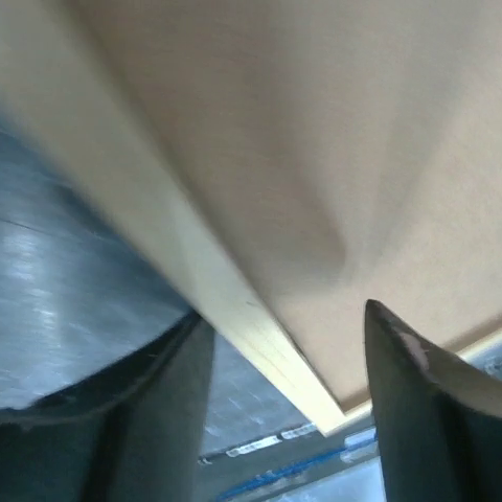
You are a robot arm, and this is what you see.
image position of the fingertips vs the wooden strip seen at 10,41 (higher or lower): lower
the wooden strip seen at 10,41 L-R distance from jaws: left 0.043m
